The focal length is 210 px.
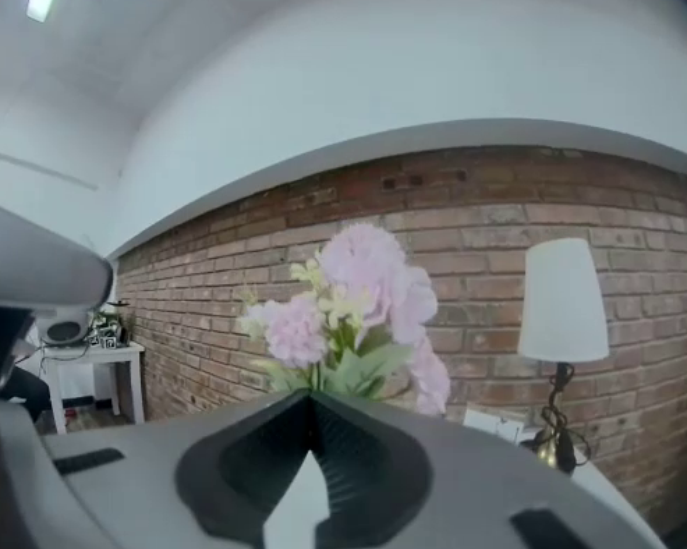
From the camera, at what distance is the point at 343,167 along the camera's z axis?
2.023 feet

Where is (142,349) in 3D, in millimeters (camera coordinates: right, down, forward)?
(-1197, 438, 886)

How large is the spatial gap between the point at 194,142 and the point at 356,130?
78.8 cm

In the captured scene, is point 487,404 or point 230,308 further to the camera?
point 230,308

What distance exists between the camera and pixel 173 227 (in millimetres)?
940

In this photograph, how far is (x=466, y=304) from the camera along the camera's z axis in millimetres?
450

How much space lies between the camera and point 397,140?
463mm

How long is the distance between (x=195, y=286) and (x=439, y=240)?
3.024 feet

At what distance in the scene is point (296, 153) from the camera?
50.4cm

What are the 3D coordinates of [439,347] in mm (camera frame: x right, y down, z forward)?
(223, 163, 452)

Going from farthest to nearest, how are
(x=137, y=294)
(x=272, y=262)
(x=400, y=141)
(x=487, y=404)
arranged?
(x=137, y=294)
(x=272, y=262)
(x=400, y=141)
(x=487, y=404)

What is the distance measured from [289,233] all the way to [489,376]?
2.165 feet

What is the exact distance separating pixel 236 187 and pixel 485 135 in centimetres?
71.6

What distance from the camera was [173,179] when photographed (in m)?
0.751

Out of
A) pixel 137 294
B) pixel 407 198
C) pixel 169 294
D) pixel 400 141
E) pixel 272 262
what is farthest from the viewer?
pixel 137 294

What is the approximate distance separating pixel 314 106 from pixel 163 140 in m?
1.193

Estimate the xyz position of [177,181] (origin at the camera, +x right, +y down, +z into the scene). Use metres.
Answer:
(-0.716, -0.429, 0.731)

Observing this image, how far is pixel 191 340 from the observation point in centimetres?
73.7

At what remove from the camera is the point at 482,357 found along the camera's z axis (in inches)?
16.29

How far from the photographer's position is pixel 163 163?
84.7cm

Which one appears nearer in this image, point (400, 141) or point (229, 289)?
point (400, 141)

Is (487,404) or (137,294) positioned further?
(137,294)

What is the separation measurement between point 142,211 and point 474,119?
149.3 centimetres
